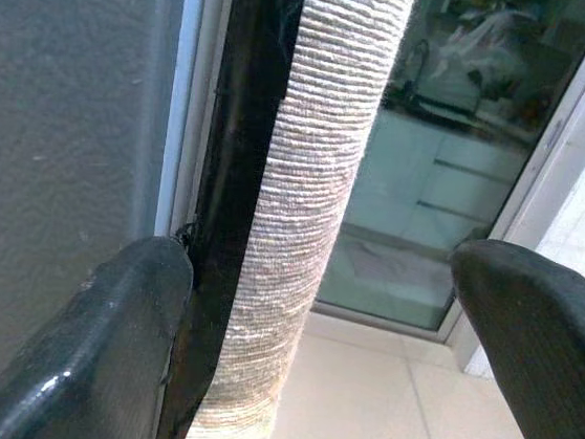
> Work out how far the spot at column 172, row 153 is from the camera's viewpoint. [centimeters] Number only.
9.4
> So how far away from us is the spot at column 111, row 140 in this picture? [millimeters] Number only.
96
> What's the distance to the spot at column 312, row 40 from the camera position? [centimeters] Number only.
8.2
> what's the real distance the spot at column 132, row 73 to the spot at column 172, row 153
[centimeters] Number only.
1.8
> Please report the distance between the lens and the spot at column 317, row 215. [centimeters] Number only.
10.4
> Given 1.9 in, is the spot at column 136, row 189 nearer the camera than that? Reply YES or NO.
NO
